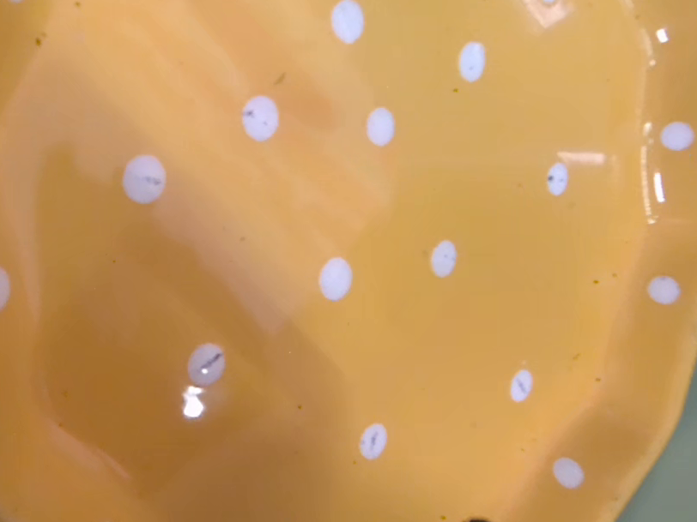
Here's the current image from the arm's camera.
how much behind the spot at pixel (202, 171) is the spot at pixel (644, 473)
2.8 inches behind.

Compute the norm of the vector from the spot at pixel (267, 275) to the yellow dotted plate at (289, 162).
approx 0.8 inches

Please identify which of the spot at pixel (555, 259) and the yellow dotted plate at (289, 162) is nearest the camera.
The yellow dotted plate at (289, 162) is closest.

